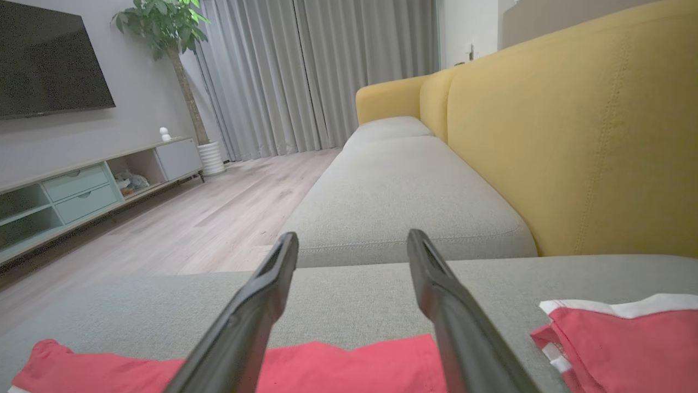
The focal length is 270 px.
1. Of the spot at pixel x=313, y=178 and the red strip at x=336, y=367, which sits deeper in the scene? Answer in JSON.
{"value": "spot at pixel x=313, y=178"}
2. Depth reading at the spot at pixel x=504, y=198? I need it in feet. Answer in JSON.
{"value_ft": 2.3}
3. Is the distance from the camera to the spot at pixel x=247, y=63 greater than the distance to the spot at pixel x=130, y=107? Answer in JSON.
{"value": true}
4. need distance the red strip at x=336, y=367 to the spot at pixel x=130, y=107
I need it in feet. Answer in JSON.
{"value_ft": 10.7}
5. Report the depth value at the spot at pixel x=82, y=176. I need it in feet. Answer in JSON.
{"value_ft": 5.8}
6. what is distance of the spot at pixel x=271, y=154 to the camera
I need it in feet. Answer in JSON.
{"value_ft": 12.8}
